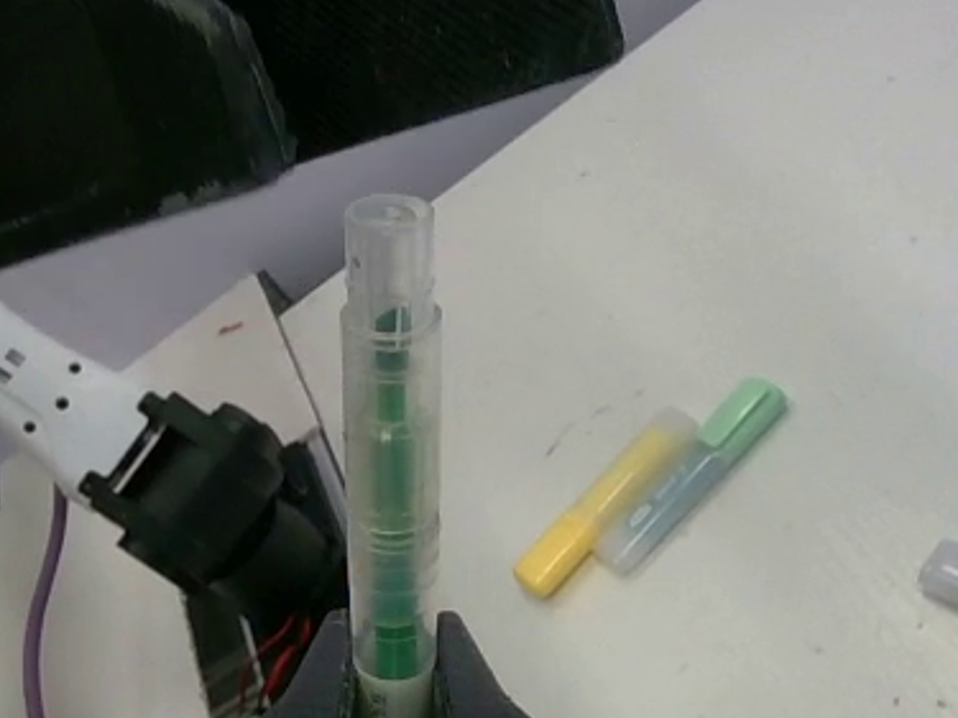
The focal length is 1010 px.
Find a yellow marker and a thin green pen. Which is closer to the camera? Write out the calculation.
Yellow marker: pixel (660, 445), depth ≈ 49.7 cm
Thin green pen: pixel (387, 320), depth ≈ 8.8 cm
Depths: 8.8 < 49.7
Closer to the camera: thin green pen
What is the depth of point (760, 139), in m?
0.588
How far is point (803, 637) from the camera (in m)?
0.423
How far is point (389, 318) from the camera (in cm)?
8.7
